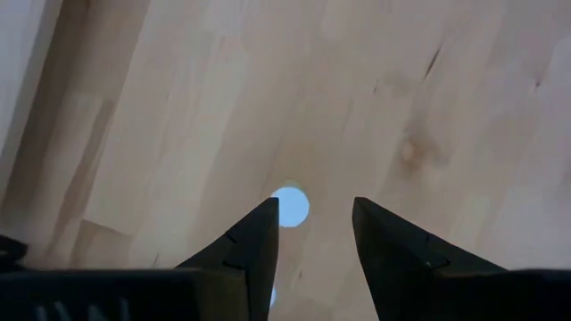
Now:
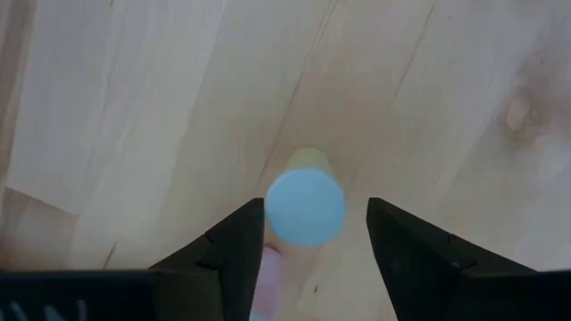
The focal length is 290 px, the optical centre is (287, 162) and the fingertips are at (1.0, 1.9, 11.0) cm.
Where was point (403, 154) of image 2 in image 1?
[346, 182]
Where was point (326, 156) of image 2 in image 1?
[300, 184]
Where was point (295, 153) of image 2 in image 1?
[281, 182]
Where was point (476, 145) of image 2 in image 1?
[388, 172]
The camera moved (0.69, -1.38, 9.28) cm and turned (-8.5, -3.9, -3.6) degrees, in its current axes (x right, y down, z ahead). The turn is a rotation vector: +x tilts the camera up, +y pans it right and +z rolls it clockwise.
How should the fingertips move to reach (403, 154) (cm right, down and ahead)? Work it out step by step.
Match in image 1: (346, 182)
Lens distortion: small
With the camera's turn undone = (346, 182) rotated by (8.5, 3.9, 3.6) degrees = (367, 143)
Parallax in x = 367 - 403 = -36 px
Pixels from centre = 367 - 287 = 80 px
Depth = (focal length * move right - pixels from centre * move ahead) / parallax = (290 * 0.69 - 80 * 9.28) / (-36) = (200.1 - 742.4) / (-36) = -542.3 / (-36) = 15.1 cm
Right of the camera = (x - centre x) * depth / focal length = (403 - 287) * 15.1 / 290 = 6.0 cm
Down from the camera = (y - centre y) * depth / focal length = (154 - 162) * 15.1 / 290 = -0.4 cm
From the fingertips = (right, down, depth) - fingertips = (6.0, -0.4, 15.1) - (1.0, 1.9, 11.0) = (5.0, -2.3, 4.1) cm
Would the fingertips close on that exact spot? no
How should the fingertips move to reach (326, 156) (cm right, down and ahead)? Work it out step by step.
Match in image 1: (300, 184)
Lens distortion: small
With the camera's turn undone = (300, 184) rotated by (8.5, 3.9, 3.6) degrees = (320, 142)
Parallax in y = 142 - 156 = -14 px
Pixels from centre = 142 - 162 = -20 px
Depth = (focal length * move down - pixels from centre * move ahead) / parallax = (290 * (-1.38) - (-20) * 9.28) / (-14) = (-400.2 - (-185.6)) / (-14) = -214.6 / (-14) = 15.3 cm
Right of the camera = (x - centre x) * depth / focal length = (326 - 287) * 15.3 / 290 = 2.1 cm
Down from the camera = (y - centre y) * depth / focal length = (156 - 162) * 15.3 / 290 = -0.3 cm
From the fingertips = (right, down, depth) - fingertips = (2.1, -0.3, 15.3) - (1.0, 1.9, 11.0) = (1.1, -2.2, 4.3) cm
Would the fingertips close on that exact spot? no
